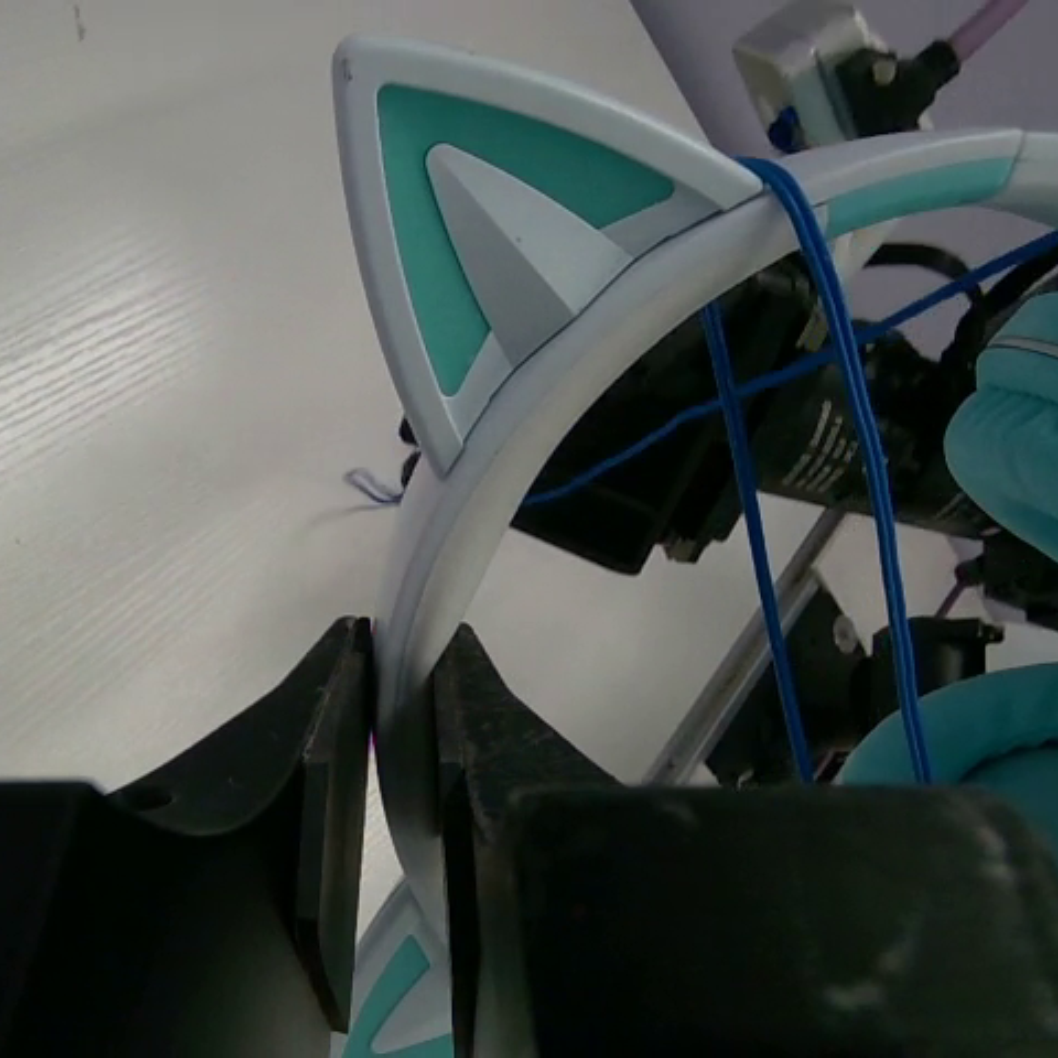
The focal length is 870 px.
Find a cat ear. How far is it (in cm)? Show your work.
Pixel: (505, 188)
Endpoints: (343, 44), (582, 309)
Size in pixels = sqrt((582 - 343)^2 + (309 - 44)^2) = 357 px
True size: about 4.2 cm
Distance from the camera = focal length * true size / size in pixels = 870 * 4.2 / 357 = 10.2 cm
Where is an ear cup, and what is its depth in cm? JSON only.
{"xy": [1039, 446], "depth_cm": 12.9}
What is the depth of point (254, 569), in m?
0.411
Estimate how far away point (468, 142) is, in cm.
10.3
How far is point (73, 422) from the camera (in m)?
0.377
